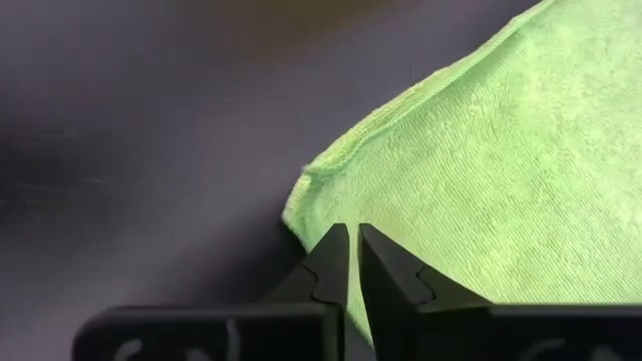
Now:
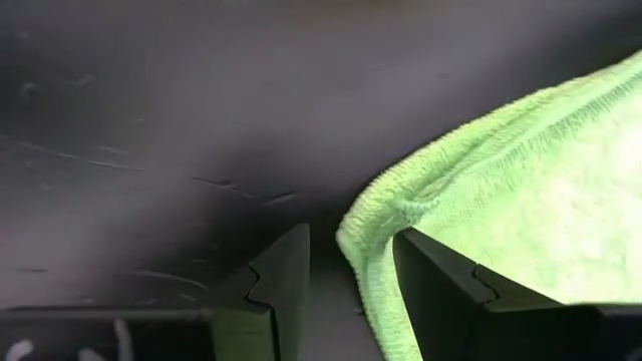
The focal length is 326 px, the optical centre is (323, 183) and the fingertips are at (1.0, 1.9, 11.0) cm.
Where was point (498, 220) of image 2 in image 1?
[423, 180]
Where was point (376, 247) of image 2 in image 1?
[309, 212]
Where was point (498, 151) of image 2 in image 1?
[396, 121]
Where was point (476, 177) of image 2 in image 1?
[388, 147]
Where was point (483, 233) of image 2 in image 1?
[412, 193]
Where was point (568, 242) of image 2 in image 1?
[494, 190]
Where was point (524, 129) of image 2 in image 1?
[415, 101]
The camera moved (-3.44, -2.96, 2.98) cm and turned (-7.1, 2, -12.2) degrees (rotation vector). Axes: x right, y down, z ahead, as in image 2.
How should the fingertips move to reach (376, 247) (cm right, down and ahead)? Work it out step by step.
Match in image 1: (309, 212)
Lens distortion: small
With the camera's turn undone = (309, 212) rotated by (7.1, -2, 12.2) degrees = (296, 167)
Shift in x = 296 - 376 = -80 px
Pixels from centre = 296 - 323 = -27 px
Depth = (focal length * move right - pixels from centre * move ahead) / shift = (326 * (-3.44) - (-27) * 2.98) / (-80) = (-1121.44 - (-80.46)) / (-80) = -1040.98 / (-80) = 13.0 cm
Right of the camera = (x - centre x) * depth / focal length = (376 - 323) * 13.0 / 326 = 2.1 cm
Down from the camera = (y - centre y) * depth / focal length = (247 - 183) * 13.0 / 326 = 2.6 cm
From the fingertips = (right, down, depth) - fingertips = (2.1, 2.6, 13.0) - (1.0, 1.9, 11.0) = (1.1, 0.7, 2.0) cm
Between the fingers? no
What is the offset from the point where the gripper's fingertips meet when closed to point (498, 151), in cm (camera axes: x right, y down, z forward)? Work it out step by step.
Match in image 1: (396, 121)
Lens distortion: small
With the camera's turn undone = (396, 121) rotated by (7.1, -2, 12.2) degrees = (402, 95)
Shift in x = 402 - 498 = -96 px
Pixels from centre = 402 - 323 = 79 px
Depth = (focal length * move right - pixels from centre * move ahead) / shift = (326 * (-3.44) - 79 * 2.98) / (-96) = (-1121.44 - 235.42) / (-96) = -1356.86 / (-96) = 14.1 cm
Right of the camera = (x - centre x) * depth / focal length = (498 - 323) * 14.1 / 326 = 7.6 cm
Down from the camera = (y - centre y) * depth / focal length = (151 - 183) * 14.1 / 326 = -1.4 cm
From the fingertips = (right, down, depth) - fingertips = (7.6, -1.4, 14.1) - (1.0, 1.9, 11.0) = (6.6, -3.3, 3.1) cm
Between the fingers? no
